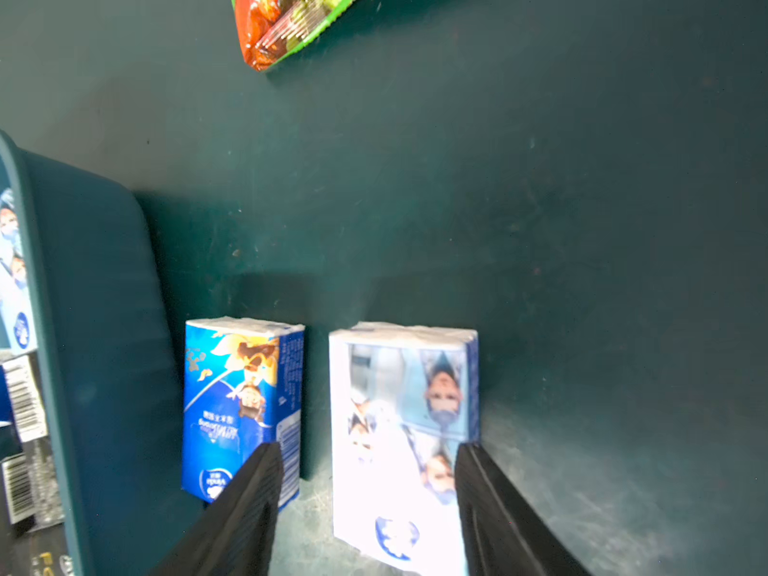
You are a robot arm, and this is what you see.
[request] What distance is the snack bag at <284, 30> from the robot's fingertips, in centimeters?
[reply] 17.3 centimeters in a straight line.
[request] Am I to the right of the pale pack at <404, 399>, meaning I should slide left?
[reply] no
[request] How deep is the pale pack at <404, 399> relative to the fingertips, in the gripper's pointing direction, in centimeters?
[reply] About 1.7 centimeters.
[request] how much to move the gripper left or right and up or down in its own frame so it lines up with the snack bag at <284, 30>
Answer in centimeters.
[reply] Move the gripper 3.4 centimeters left and 11.9 centimeters up.
